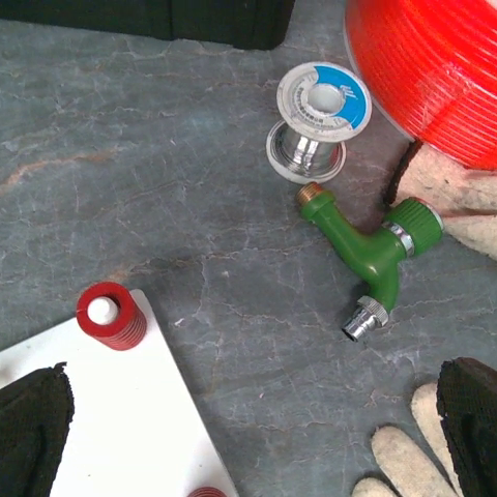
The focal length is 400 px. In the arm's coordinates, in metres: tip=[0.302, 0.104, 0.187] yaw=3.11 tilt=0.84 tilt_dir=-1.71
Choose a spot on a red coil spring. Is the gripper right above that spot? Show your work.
Red coil spring: pixel (466, 82)
Where the gripper would land: (217, 394)
Gap right in the image ≈ 0.162 m
Gap up in the image ≈ 0.195 m
Image right, in the arm's axes = (cos(yaw), sin(yaw)) = (cos(3.11), sin(3.11)) = (-1.000, 0.032)
Image up, in the arm's axes = (-sin(yaw), cos(yaw)) = (-0.032, -1.000)
Move = gap right × image right + gap up × image up = 0.162 × (-1.000, 0.032) + 0.195 × (-0.032, -1.000) = (-0.168, -0.190) m
Goal = tip + move = (0.302, 0.104) + (-0.168, -0.190) = (0.134, -0.086) m
Length of the move = √((-0.168)² + (-0.190)²) = 0.254 m
Lined up (within 0.02 m)? 0.254 ≥ 0.02, so no
